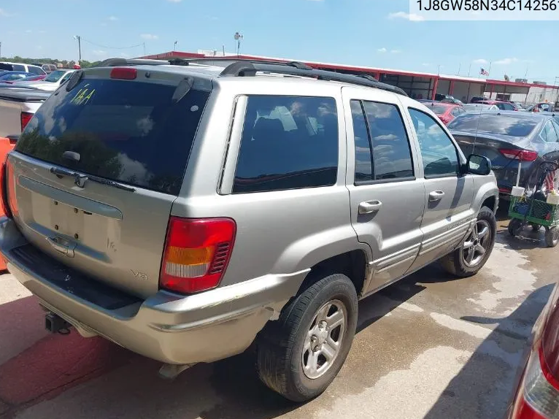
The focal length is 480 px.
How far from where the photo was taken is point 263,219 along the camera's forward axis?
7.81 feet

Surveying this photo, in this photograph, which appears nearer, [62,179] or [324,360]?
[62,179]

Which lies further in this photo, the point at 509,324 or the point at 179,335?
the point at 509,324

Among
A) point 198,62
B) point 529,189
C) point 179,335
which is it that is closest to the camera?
point 179,335

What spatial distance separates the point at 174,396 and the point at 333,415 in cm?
98

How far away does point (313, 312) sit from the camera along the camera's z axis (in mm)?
2746

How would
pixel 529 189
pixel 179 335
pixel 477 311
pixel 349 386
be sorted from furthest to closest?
pixel 529 189, pixel 477 311, pixel 349 386, pixel 179 335

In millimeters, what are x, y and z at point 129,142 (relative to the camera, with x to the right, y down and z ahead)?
(-762, -339, 2435)

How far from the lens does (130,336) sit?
2.30 metres

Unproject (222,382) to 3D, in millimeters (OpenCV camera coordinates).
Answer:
(-370, 1127, 3126)

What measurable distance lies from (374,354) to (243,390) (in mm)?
1084

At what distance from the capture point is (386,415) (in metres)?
2.93

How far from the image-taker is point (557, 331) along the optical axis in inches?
68.4

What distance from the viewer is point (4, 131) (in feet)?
18.7

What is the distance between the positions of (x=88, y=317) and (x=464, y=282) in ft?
13.5

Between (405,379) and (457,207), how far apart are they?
1768 millimetres

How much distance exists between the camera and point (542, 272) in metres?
5.77

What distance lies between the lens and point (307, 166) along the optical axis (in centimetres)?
272

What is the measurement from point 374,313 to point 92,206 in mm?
2765

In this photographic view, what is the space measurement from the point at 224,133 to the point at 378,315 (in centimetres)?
259

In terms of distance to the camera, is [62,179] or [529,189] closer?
[62,179]

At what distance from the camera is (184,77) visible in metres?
2.48

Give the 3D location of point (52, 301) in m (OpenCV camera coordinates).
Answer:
(-1.24, 0.50, 2.61)
